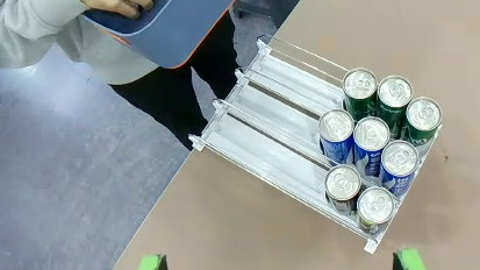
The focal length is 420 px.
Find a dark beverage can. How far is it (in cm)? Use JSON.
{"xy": [343, 182], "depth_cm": 57.5}
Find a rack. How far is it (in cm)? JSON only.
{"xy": [263, 127], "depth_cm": 75.7}
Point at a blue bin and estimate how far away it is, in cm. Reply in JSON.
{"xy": [185, 19], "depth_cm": 53.3}
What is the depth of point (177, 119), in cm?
110.8
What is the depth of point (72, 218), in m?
1.748
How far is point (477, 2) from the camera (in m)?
0.785
